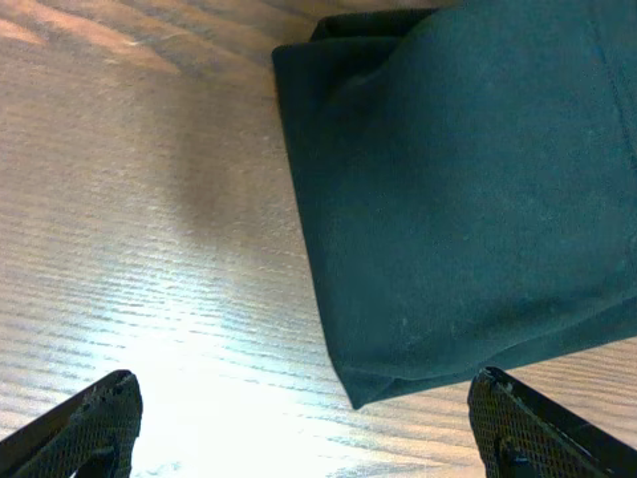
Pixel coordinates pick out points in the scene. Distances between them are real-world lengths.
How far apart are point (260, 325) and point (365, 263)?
0.062 m

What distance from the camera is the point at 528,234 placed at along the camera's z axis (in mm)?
205

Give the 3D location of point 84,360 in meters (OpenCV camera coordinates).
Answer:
(-0.112, 0.058, 0.202)

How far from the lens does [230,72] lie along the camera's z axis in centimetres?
20.6

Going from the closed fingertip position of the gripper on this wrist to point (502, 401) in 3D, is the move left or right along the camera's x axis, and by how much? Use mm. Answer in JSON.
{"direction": "right", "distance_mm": 38}

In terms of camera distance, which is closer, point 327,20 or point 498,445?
point 498,445

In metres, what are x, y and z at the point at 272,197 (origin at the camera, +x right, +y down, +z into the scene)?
(-0.023, -0.021, 0.215)

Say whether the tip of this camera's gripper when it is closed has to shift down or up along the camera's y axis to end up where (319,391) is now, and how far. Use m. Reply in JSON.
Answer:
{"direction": "down", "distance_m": 0.047}

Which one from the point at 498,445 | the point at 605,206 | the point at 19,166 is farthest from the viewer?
the point at 605,206

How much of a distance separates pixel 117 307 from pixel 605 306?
25.0 centimetres

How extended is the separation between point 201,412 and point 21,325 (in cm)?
9.4

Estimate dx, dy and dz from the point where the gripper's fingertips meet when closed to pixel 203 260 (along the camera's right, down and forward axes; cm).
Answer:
(-5.3, -2.3, 11.5)

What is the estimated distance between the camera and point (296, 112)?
20.9 cm

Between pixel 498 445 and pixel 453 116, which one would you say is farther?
pixel 453 116

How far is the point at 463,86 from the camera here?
19.0 cm

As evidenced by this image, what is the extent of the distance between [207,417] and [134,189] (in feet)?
0.391

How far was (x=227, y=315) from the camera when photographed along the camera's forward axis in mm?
215

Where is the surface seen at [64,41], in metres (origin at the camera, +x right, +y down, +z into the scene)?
(-0.115, -0.089, 0.190)

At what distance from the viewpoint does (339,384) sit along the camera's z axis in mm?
230

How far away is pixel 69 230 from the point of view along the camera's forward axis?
0.196 metres

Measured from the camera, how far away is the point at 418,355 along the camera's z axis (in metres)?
0.211

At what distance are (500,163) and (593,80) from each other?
65mm

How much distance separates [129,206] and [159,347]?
0.229ft

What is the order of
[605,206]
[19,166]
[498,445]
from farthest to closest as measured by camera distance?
1. [605,206]
2. [19,166]
3. [498,445]

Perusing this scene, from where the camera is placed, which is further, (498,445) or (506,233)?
(506,233)

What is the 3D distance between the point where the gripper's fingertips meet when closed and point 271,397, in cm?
13.8

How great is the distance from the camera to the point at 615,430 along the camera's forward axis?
270mm
